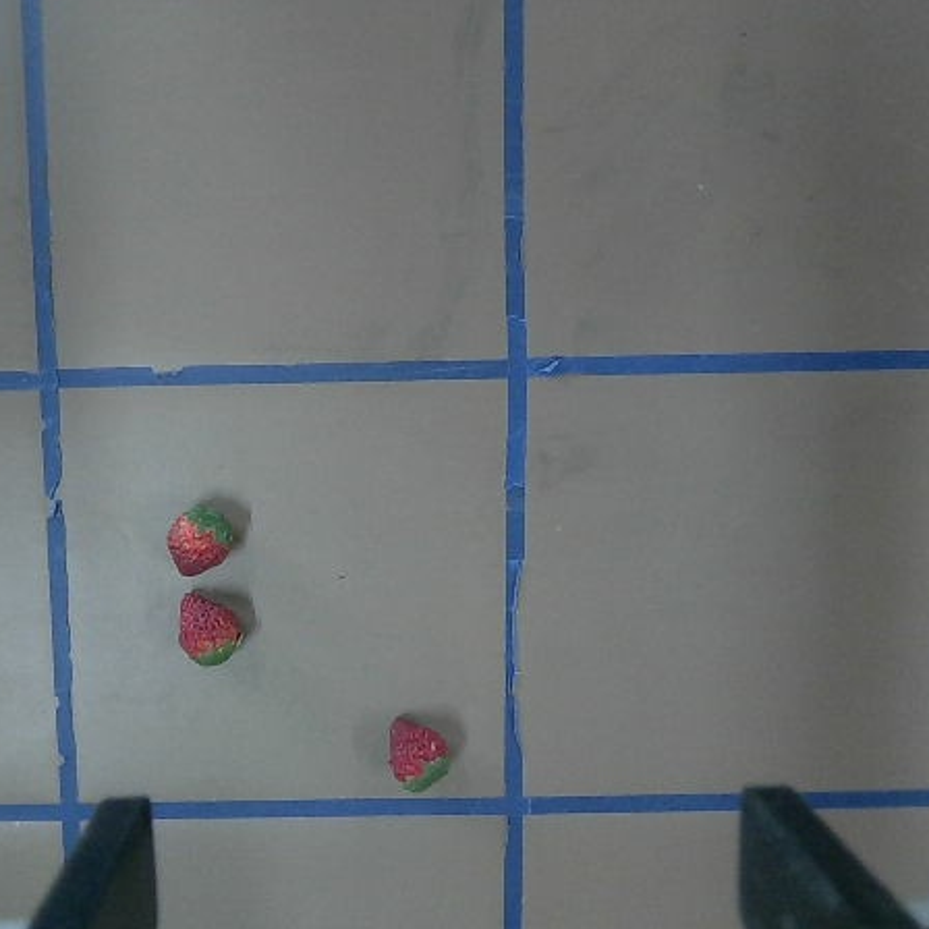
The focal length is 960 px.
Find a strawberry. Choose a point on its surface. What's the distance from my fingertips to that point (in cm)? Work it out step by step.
Where the fingertips would meet: pixel (440, 814), depth ≈ 16.0 cm
Strawberry: pixel (417, 749), depth ≈ 49.7 cm
Ahead = object depth − fingertip depth = 49.7 − 16.0 = 33.7 cm
Right of the fingertips ≈ 1.4 cm
Down from the fingertips ≈ 8.8 cm
Total distance = √(ahead² + right² + down²) = √(33.7² + 1.4² + 8.8²) = 34.9 cm
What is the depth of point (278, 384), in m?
0.502
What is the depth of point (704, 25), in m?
0.481
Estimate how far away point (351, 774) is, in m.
0.523
